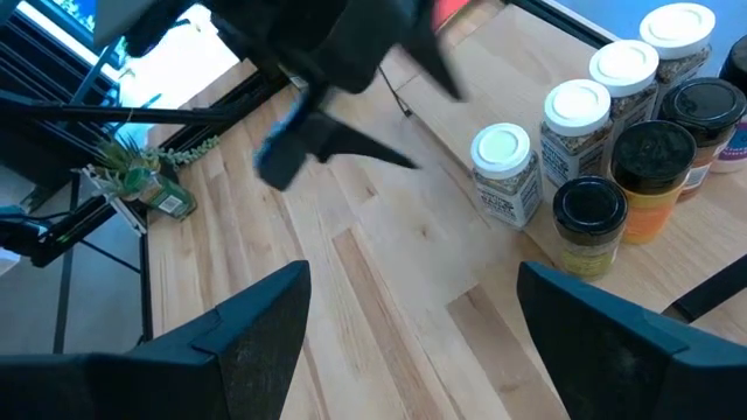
| the small jar near 504,156 grip opening | 2.0 inches. |
| the green-lidded jar near 161,193 grip opening | 2.0 inches. |
| the small jar near 504,156 depth | 11.2 inches. |
